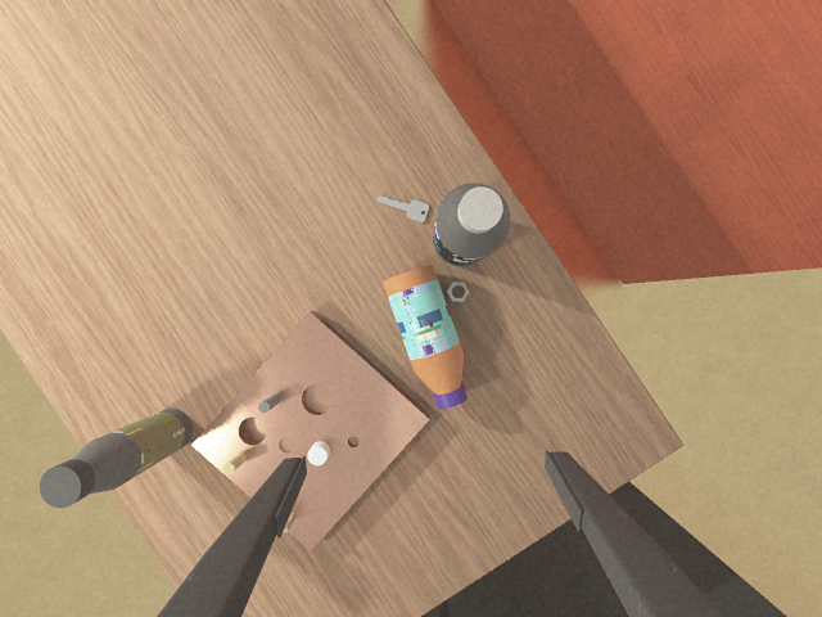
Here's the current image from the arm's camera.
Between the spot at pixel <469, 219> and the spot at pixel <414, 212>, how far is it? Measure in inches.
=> 5.4
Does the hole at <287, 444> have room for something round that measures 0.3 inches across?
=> yes
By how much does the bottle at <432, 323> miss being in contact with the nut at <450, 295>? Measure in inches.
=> 0.4
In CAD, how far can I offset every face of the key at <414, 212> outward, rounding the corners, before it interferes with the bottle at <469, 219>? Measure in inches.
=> 0.5
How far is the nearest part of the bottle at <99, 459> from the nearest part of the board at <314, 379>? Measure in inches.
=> 0.4
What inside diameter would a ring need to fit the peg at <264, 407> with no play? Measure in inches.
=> 0.4
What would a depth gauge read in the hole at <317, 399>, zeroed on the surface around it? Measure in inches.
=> 0.5
